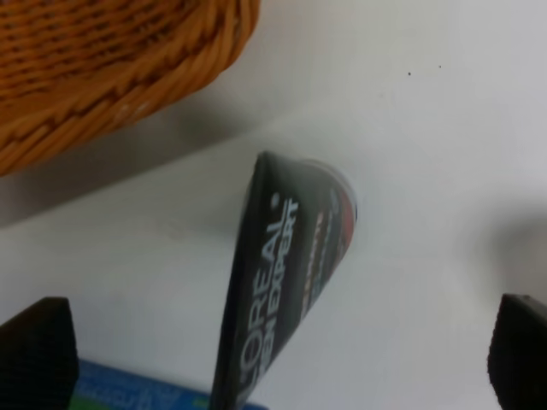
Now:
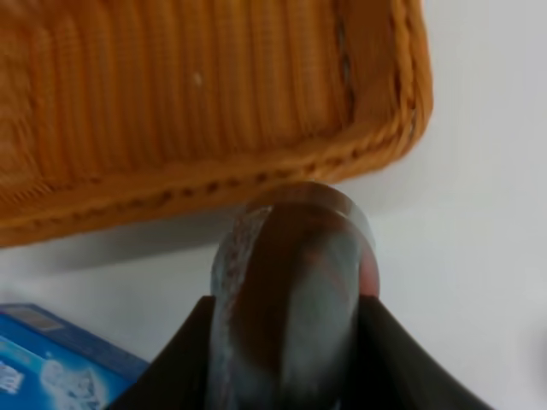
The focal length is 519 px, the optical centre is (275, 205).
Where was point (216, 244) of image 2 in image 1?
[74, 202]
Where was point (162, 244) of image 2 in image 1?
[11, 213]
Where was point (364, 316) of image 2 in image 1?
on the gripper
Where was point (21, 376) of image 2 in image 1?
out of view
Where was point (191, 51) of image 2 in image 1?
out of view
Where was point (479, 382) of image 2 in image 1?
[411, 304]
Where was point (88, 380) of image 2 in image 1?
out of view
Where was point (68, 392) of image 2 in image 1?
out of view
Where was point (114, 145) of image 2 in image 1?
out of view
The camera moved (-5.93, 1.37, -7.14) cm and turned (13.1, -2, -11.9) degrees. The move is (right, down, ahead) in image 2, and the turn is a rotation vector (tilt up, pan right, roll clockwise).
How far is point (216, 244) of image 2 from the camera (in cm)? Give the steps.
In image 1: (74, 202)
Lens distortion: small
With the camera's turn undone = (74, 202) rotated by (-13.1, 2, 11.9) degrees = (84, 281)
Disparity in x = 84 - 216 = -132 px
Pixels from centre = 84 - 275 = -191 px
Depth = (focal length * move right - pixels from centre * move ahead) / disparity = (519 * (-5.93) - (-191) * (-7.14)) / (-132) = (-3077.67 - 1363.74) / (-132) = -4441.41 / (-132) = 33.6 cm
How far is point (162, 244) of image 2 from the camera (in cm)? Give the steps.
In image 1: (11, 213)
Lens distortion: small
With the camera's turn undone = (11, 213) rotated by (-13.1, 2, 11.9) degrees = (21, 278)
Disparity in x = 21 - 162 = -141 px
Pixels from centre = 21 - 275 = -254 px
Depth = (focal length * move right - pixels from centre * move ahead) / disparity = (519 * (-5.93) - (-254) * (-7.14)) / (-141) = (-3077.67 - 1813.56) / (-141) = -4891.23 / (-141) = 34.7 cm
